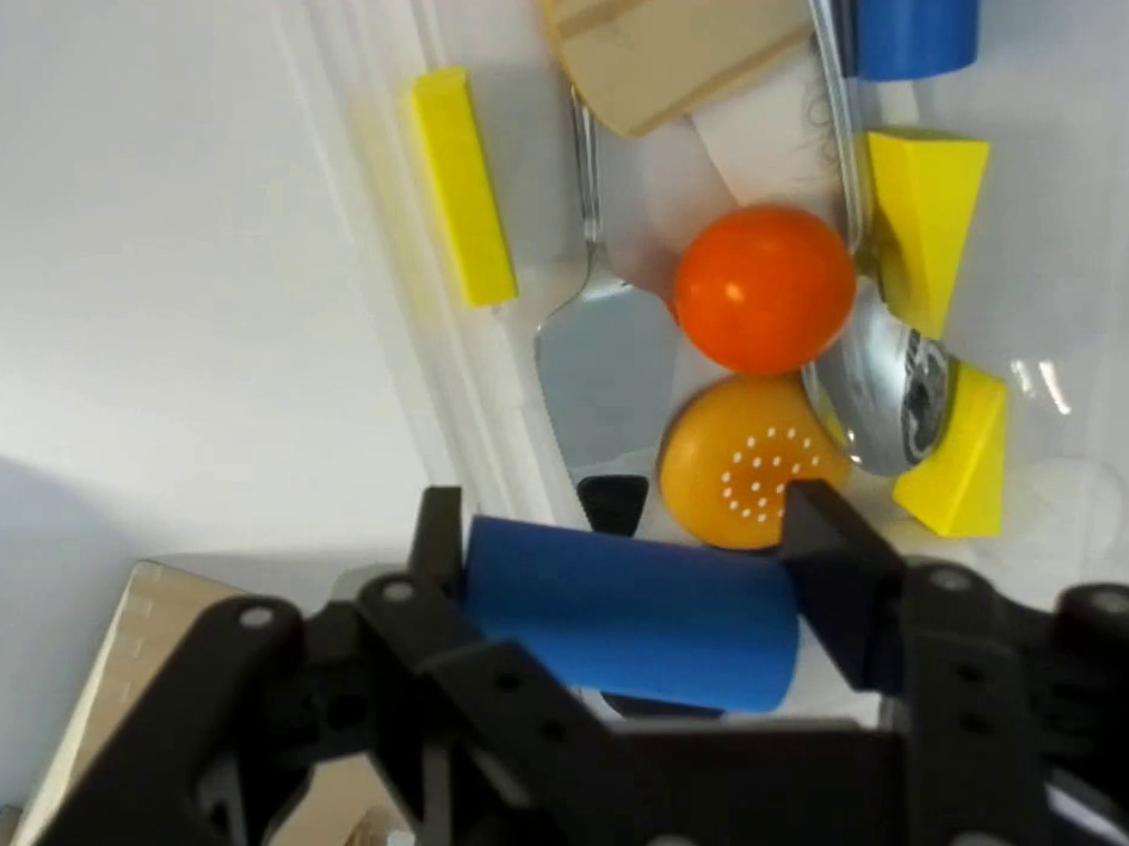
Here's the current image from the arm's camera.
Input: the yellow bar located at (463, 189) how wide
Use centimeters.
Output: 1.7 centimeters
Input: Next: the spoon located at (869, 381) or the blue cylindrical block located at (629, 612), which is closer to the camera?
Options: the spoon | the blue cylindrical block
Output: the blue cylindrical block
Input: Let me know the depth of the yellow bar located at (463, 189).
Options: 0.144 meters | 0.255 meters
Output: 0.255 meters
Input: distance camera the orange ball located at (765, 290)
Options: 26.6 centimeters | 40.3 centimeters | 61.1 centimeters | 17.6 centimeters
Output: 26.6 centimeters
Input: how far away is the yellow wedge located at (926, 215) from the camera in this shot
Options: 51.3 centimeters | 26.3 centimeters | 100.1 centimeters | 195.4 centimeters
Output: 26.3 centimeters
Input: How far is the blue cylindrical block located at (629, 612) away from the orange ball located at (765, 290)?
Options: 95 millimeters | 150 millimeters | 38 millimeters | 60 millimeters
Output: 150 millimeters
